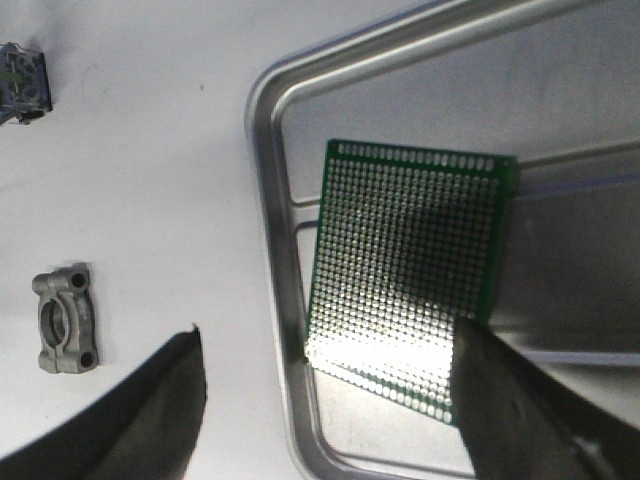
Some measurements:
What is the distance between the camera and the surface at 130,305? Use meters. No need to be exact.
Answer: about 0.24 meters
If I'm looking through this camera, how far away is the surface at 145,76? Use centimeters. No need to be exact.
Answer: about 22 centimeters
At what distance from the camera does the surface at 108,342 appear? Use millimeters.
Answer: about 252 millimeters
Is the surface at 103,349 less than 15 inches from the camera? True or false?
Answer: true
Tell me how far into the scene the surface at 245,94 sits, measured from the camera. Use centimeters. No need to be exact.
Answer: about 19 centimeters
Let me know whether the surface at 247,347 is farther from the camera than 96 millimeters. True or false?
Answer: true
